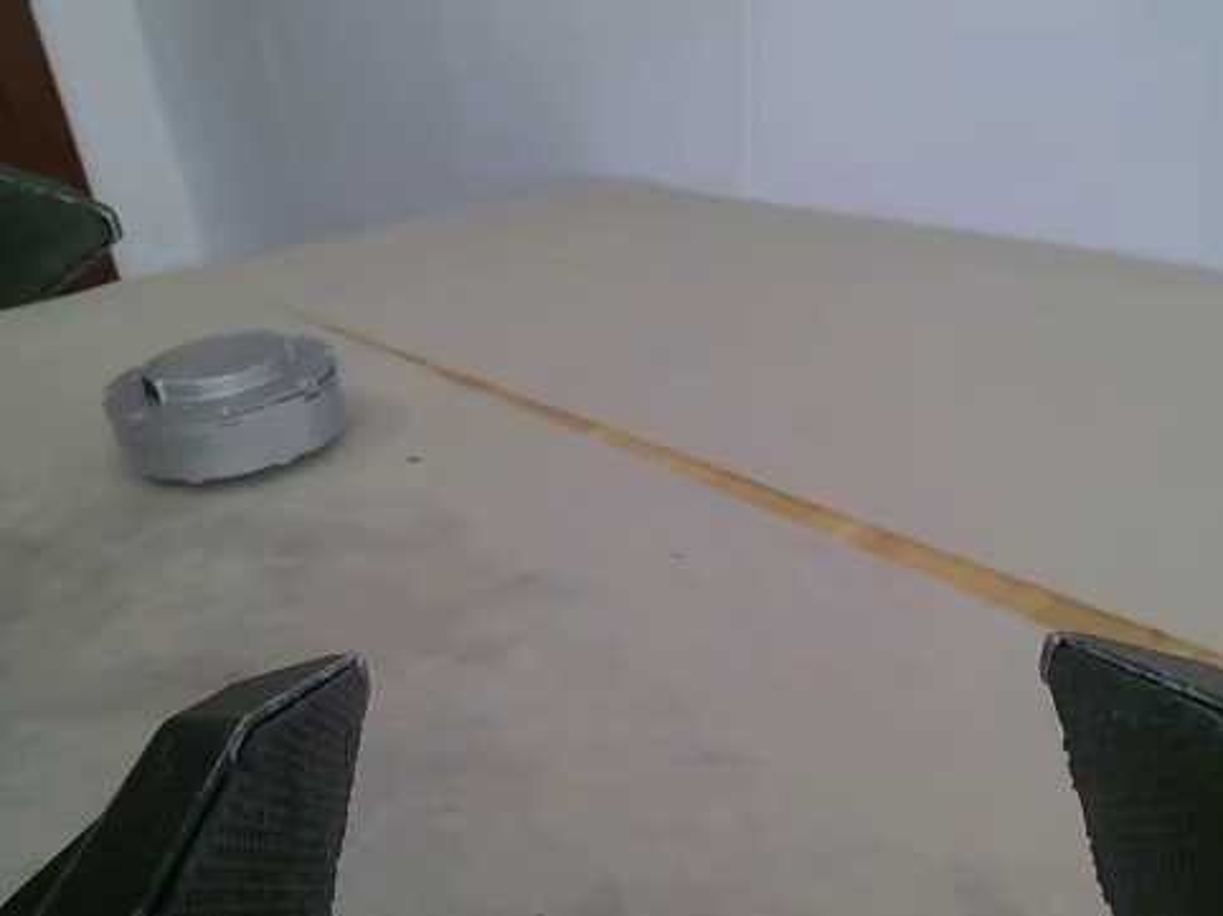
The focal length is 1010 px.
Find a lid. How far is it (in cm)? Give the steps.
Position in the image: (222, 409)
Opposite edges: (117, 438), (339, 374)
Apparent span = sqrt((339 - 117)^2 + (438 - 374)^2) = 231 px
Real span: about 8.0 cm
Distance from the camera = focal length * real span / apparent span = 1010 * 8.0 / 231 = 35.0 cm
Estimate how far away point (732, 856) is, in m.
0.184
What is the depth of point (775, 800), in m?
0.196
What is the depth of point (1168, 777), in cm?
8.0
